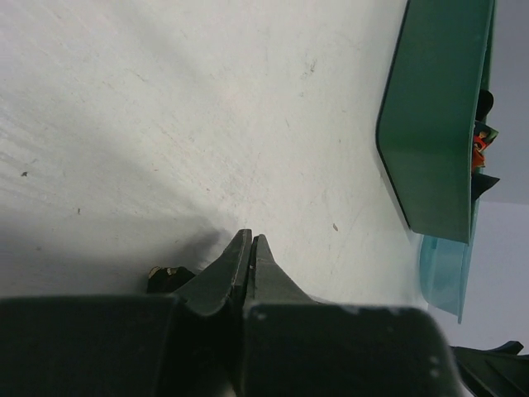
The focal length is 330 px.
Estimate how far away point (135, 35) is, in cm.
10.7
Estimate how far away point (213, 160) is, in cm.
14.3
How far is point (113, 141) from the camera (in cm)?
10.4
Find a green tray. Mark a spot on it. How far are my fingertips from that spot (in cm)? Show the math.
Where the fingertips would meet: pixel (251, 239), depth ≈ 14.9 cm
Green tray: pixel (440, 70), depth ≈ 30.6 cm
Forward = object depth − fingertip depth = 30.6 − 14.9 = 15.7 cm
Right of the fingertips ≈ 17.4 cm
Down from the fingertips ≈ -14.2 cm
Total distance = √(forward² + right² + down²) = √(15.7² + 17.4² + (-14.2)²) = 27.4 cm
